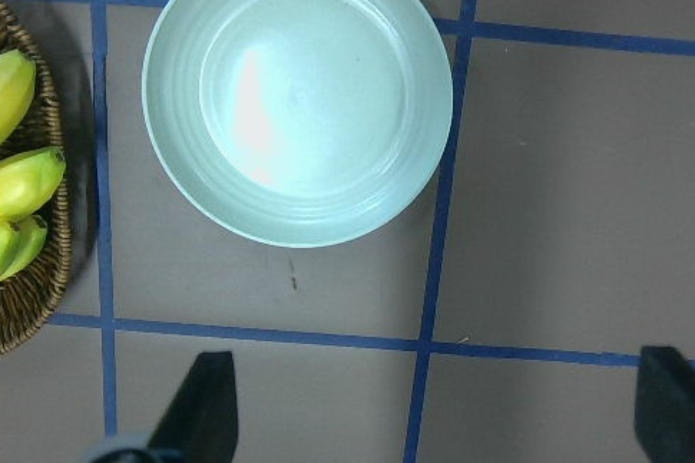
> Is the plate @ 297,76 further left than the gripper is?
Yes
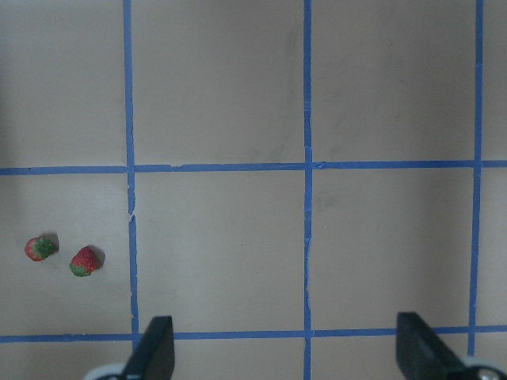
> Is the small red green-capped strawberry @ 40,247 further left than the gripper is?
Yes
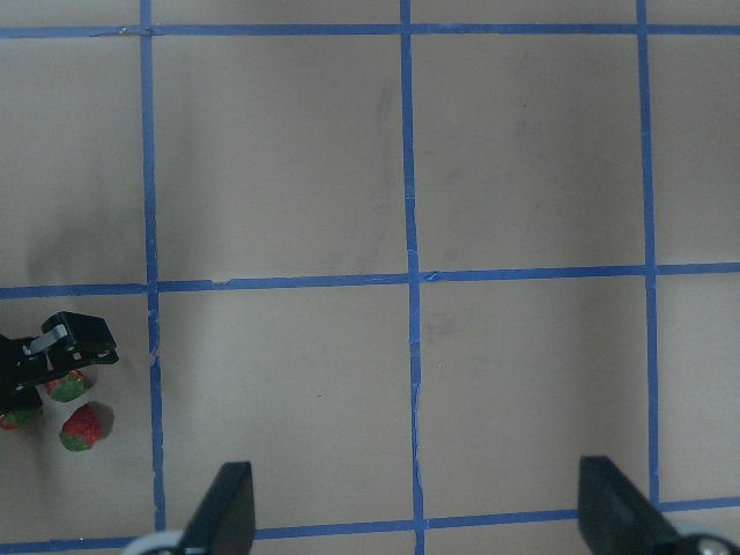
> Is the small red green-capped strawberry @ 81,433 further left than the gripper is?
Yes
